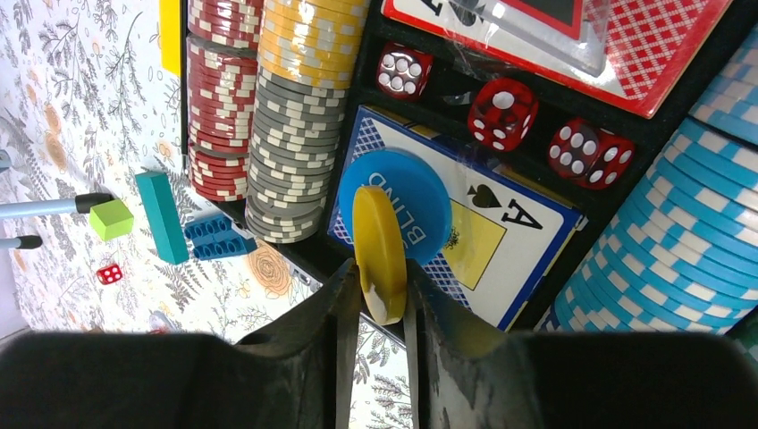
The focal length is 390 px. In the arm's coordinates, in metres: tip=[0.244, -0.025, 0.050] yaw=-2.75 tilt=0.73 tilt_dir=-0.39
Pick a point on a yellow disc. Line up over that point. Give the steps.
Yellow disc: pixel (377, 240)
Spot straight below the gripper: (380, 266)
Error right in the picture ≈ 0.006 m
Error up in the picture ≈ 0.018 m
Picture right, in the arm's axes = (cos(yaw), sin(yaw)) = (cos(-2.75), sin(-2.75)) = (-0.924, -0.382)
Picture up, in the arm's axes = (-sin(yaw), cos(yaw)) = (0.382, -0.924)
Move = error right * picture right + error up * picture up = 0.006 * (-0.924, -0.382) + 0.018 * (0.382, -0.924) = (0.001, -0.019) m
New position = tip + move = (0.244, -0.025) + (0.001, -0.019) = (0.245, -0.044) m
Distance to move = sqrt(0.001^2 + (-0.019)^2) = 0.019 m
Lined up before moving (within 0.02 m)? 0.019 < 0.02, so yes
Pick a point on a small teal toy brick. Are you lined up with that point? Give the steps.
Small teal toy brick: pixel (154, 187)
Spot straight below the gripper: (380, 266)
Error right in the picture ≈ -0.229 m
Error up in the picture ≈ -0.014 m (measured parallel to the ground, though from here the point appears above the landing spot)
Picture right, in the arm's axes = (cos(yaw), sin(yaw)) = (cos(-2.75), sin(-2.75)) = (-0.924, -0.382)
Picture up, in the arm's axes = (-sin(yaw), cos(yaw)) = (0.382, -0.924)
Move = error right * picture right + error up * picture up = -0.229 * (-0.924, -0.382) + (-0.014) * (0.382, -0.924) = (0.206, 0.100) m
New position = tip + move = (0.244, -0.025) + (0.206, 0.100) = (0.450, 0.075) m
Distance to move = sqrt(0.206^2 + 0.100^2) = 0.229 m
Lined up (within 0.02 m)? 0.229 >= 0.02, so no
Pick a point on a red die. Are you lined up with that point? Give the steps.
Red die: pixel (591, 154)
Spot straight below the gripper: (380, 266)
Error right in the picture ≈ 0.063 m
Error up in the picture ≈ 0.048 m
Picture right, in the arm's axes = (cos(yaw), sin(yaw)) = (cos(-2.75), sin(-2.75)) = (-0.924, -0.382)
Picture up, in the arm's axes = (-sin(yaw), cos(yaw)) = (0.382, -0.924)
Move = error right * picture right + error up * picture up = 0.063 * (-0.924, -0.382) + 0.048 * (0.382, -0.924) = (-0.040, -0.068) m
New position = tip + move = (0.244, -0.025) + (-0.040, -0.068) = (0.204, -0.093) m
Distance to move = sqrt((-0.040)^2 + (-0.068)^2) = 0.079 m
Lined up (within 0.02 m)? 0.079 >= 0.02, so no
